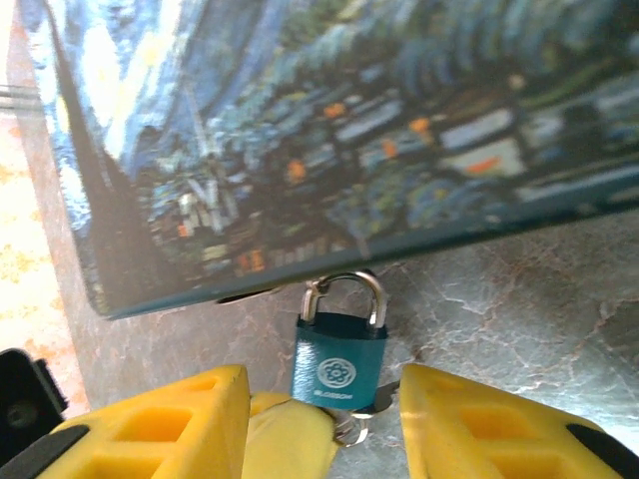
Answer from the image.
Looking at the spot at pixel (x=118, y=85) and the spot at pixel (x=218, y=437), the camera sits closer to the spot at pixel (x=218, y=437).
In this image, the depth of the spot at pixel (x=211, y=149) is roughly 6.8 centimeters.
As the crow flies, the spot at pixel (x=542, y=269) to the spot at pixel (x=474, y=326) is 2.7 centimeters.
